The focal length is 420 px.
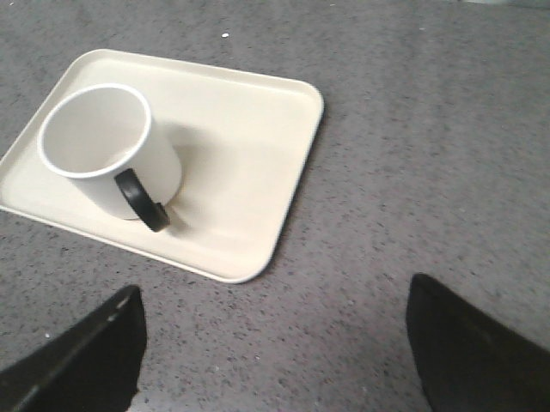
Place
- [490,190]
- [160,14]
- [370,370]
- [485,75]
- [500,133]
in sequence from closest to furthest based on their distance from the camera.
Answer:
[370,370] < [490,190] < [500,133] < [485,75] < [160,14]

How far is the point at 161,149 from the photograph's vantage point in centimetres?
35.7

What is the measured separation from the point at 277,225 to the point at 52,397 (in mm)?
304

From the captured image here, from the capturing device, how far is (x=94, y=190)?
336 mm

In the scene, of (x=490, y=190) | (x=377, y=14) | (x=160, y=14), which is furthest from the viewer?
(x=160, y=14)

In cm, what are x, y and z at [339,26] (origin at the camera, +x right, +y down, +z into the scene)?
(7.7, -19.5, 48.7)

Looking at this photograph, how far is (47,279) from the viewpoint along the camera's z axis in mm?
381

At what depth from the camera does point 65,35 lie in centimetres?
55.5

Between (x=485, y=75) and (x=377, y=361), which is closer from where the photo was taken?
(x=377, y=361)

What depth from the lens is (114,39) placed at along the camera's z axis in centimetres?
53.6

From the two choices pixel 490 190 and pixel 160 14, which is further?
pixel 160 14

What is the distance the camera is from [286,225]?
0.373 m

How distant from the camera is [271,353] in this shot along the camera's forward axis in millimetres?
322

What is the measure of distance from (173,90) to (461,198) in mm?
316

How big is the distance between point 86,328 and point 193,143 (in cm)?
35.4

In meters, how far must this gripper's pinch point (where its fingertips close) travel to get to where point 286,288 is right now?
0.232

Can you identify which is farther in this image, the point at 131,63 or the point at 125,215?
the point at 131,63

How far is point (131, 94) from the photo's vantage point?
1.192ft

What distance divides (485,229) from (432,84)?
16.1 centimetres

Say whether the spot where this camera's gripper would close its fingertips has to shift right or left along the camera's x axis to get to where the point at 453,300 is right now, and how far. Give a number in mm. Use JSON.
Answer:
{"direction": "right", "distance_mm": 38}

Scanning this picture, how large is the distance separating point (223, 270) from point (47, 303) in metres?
0.156

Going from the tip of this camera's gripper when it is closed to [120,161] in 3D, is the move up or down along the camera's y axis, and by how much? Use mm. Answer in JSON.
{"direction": "up", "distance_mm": 58}

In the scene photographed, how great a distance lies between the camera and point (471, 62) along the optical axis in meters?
0.432

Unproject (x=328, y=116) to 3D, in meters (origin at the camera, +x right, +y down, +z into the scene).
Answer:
(0.057, -0.080, 0.425)

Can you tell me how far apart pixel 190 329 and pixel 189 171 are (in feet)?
0.498

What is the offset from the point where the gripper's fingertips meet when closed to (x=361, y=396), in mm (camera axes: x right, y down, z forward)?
(59, 108, 183)

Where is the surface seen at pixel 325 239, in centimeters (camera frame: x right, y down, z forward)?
(4.5, 3.7, 36.1)
